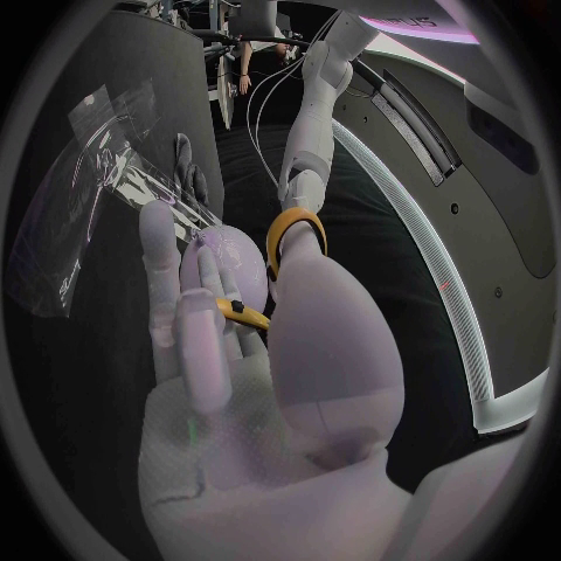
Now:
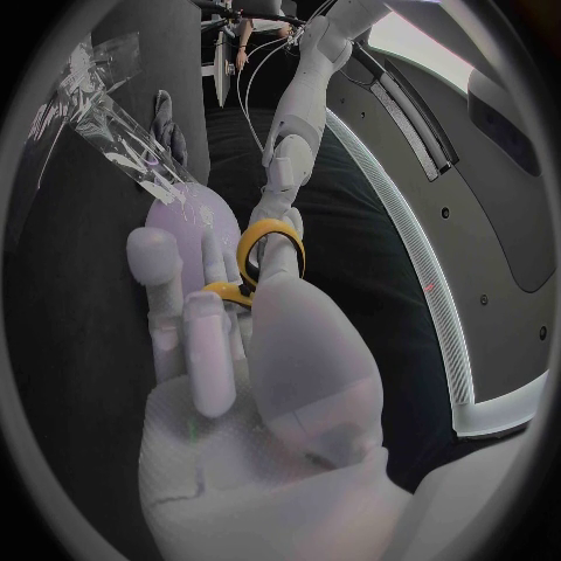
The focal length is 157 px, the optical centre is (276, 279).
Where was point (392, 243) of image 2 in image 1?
[404, 245]
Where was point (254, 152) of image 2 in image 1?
[263, 170]
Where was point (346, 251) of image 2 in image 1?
[360, 260]
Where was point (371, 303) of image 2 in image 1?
[387, 308]
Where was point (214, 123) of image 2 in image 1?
[221, 144]
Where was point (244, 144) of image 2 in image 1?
[253, 163]
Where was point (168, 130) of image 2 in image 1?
[191, 172]
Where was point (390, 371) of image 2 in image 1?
[409, 374]
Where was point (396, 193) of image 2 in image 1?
[405, 194]
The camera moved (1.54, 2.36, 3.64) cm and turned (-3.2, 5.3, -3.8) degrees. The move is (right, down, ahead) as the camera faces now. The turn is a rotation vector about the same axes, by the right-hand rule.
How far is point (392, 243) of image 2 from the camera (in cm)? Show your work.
Match in image 1: (404, 245)
Lens distortion: too large to triangulate
Depth ≈ 118.1 cm
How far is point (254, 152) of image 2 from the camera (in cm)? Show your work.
Match in image 1: (263, 170)
Lens distortion: too large to triangulate
Depth ≈ 131.7 cm
